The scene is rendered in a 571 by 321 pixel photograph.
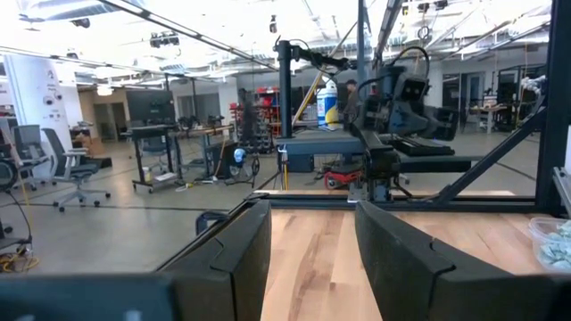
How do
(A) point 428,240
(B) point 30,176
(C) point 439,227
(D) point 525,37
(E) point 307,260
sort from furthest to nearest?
(D) point 525,37
(B) point 30,176
(C) point 439,227
(E) point 307,260
(A) point 428,240

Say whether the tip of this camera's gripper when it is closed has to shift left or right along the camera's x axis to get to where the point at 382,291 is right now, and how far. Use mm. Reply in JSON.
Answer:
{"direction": "right", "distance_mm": 17}

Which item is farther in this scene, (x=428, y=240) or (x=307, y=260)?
(x=307, y=260)

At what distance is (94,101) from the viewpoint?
437.0 centimetres

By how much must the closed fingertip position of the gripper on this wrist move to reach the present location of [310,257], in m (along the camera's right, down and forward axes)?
(0.023, 0.117, 0.307)

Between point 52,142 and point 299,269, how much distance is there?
13.777ft

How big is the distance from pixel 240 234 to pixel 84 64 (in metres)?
5.201

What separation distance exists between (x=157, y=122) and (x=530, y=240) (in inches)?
143.93

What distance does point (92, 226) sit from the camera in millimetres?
2503

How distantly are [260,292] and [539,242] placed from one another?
0.535 metres

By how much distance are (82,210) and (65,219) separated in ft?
0.651

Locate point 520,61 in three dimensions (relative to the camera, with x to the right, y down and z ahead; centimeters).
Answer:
(333.4, -146.5, 409.8)

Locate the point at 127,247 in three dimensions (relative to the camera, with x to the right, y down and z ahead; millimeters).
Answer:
(-1186, 621, 2114)

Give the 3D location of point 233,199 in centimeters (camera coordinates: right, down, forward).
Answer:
(-54.1, 35.7, 285.8)

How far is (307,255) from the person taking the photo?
1.378 feet

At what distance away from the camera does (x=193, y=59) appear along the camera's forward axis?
14.439 feet

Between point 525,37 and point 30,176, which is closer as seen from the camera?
point 30,176

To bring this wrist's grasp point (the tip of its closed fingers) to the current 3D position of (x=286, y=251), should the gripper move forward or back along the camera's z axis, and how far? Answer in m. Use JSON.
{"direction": "forward", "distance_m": 0.325}

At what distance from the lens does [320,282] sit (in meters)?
0.363

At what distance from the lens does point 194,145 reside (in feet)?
13.693

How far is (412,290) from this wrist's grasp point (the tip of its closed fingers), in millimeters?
48

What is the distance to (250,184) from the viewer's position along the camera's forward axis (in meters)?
3.248

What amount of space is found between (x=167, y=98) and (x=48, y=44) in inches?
75.11

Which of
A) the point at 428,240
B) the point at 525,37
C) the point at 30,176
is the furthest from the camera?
the point at 525,37

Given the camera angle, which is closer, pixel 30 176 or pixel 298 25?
pixel 30 176

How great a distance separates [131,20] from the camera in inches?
162.17

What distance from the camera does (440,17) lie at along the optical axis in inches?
156.10
